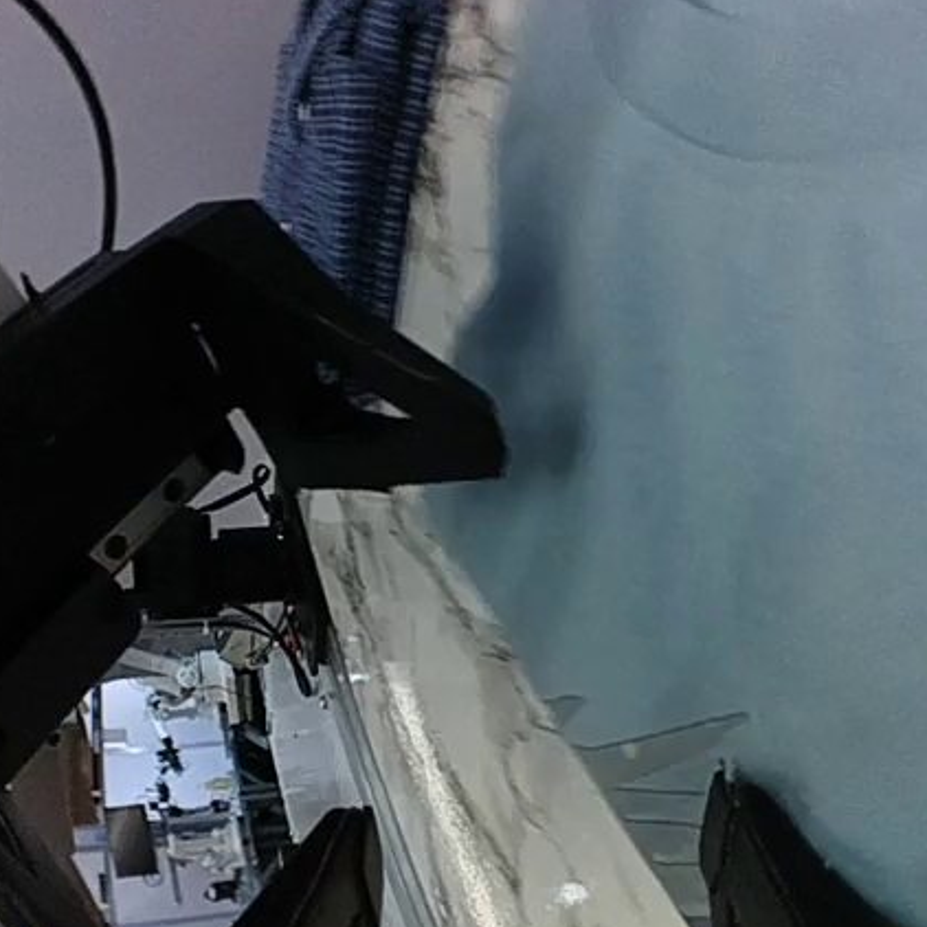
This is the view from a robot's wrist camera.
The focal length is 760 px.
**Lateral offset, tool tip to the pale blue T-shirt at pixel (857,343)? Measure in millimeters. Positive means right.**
48

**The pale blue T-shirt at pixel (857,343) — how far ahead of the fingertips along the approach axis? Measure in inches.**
1.6

